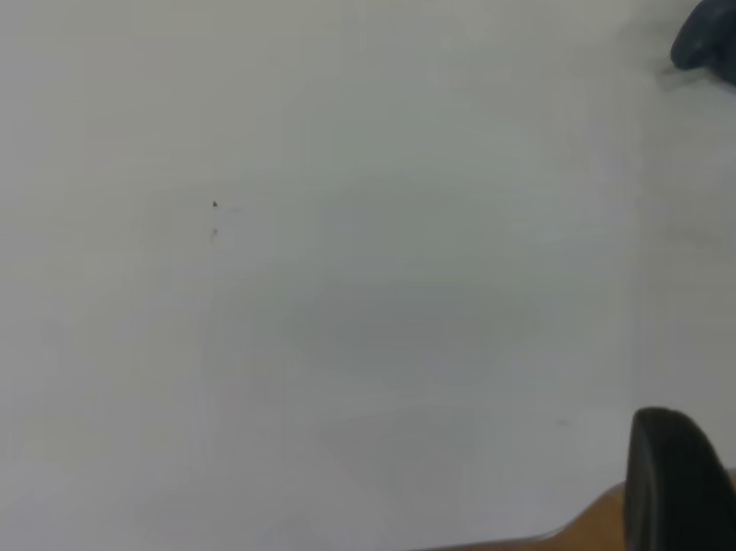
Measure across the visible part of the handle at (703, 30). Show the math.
Actual span ≈ 3.0 cm
Opposite edges: (686, 19), (722, 42)
Apparent span = √((722 - 686)² + (42 - 19)²) = 43 px
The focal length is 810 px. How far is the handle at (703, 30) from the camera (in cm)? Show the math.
Distance from the camera = focal length × actual span / apparent span = 810 × 3.0 / 43 = 56.5 cm
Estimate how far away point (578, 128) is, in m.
0.56
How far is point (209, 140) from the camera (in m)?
0.56
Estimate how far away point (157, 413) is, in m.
0.48
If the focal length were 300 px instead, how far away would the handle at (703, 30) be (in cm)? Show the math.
Distance from the camera = focal length × actual span / apparent span = 300 × 3.0 / 43 = 20.9 cm
